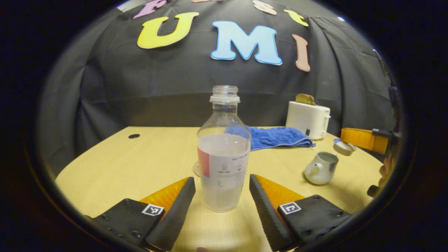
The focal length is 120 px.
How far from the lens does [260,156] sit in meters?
0.346

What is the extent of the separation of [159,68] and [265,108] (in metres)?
0.586

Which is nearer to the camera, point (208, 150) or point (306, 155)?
point (208, 150)

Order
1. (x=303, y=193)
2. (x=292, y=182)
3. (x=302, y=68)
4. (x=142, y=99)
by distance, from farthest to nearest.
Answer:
(x=302, y=68)
(x=142, y=99)
(x=292, y=182)
(x=303, y=193)

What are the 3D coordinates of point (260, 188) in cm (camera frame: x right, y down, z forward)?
(3.7, 7.2, 10.4)

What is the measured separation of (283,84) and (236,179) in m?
0.654

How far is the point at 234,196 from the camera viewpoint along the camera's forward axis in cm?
14.1

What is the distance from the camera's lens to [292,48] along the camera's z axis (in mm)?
514

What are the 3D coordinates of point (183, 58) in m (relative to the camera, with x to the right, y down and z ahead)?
(-0.185, -0.359, 0.465)

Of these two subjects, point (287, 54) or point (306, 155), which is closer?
point (306, 155)

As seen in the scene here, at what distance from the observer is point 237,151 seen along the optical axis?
0.114 metres

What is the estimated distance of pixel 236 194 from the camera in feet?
0.464

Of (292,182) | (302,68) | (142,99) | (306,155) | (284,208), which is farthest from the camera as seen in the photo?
(302,68)

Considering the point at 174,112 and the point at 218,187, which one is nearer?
the point at 218,187

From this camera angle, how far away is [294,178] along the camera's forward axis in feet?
0.770

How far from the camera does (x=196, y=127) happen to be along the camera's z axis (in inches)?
23.47

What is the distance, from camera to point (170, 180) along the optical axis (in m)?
0.225

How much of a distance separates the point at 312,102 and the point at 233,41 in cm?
52.0

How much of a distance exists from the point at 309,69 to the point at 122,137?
1.169m

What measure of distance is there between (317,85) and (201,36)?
837 millimetres

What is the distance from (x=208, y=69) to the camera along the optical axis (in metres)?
0.508

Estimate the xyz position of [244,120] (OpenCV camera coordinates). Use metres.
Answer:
(0.109, -0.032, 0.631)

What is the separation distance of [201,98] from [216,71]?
16.6 centimetres
